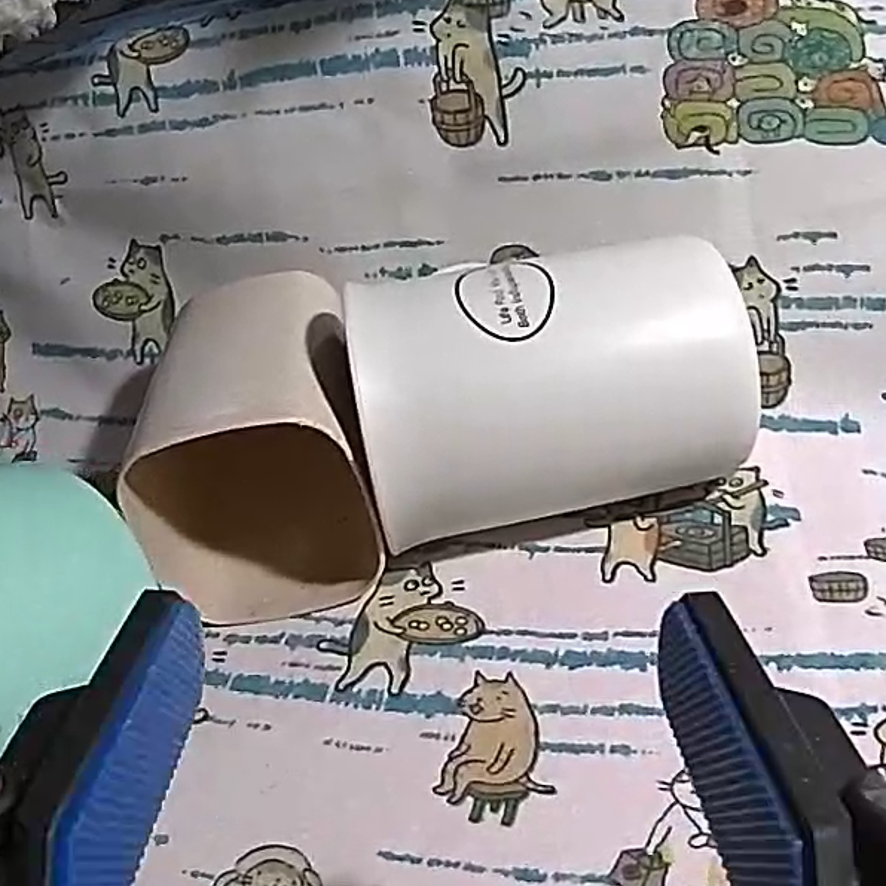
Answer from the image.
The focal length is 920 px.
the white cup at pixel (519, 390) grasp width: 7.1 cm
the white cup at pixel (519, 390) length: 10.8 cm
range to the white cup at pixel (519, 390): 23.5 cm
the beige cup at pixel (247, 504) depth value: 28.6 cm
